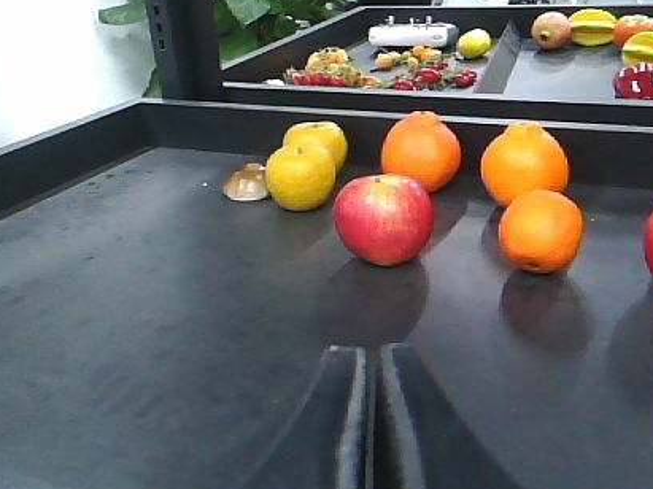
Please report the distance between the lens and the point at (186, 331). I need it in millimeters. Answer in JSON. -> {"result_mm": 696}
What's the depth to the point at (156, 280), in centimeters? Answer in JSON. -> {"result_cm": 79.1}
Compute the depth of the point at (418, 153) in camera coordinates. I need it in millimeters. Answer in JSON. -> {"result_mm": 908}
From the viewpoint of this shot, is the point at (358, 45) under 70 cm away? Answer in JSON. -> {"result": false}
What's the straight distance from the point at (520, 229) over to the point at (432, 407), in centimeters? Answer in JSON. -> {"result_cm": 63.2}
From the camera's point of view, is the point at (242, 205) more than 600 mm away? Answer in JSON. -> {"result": true}
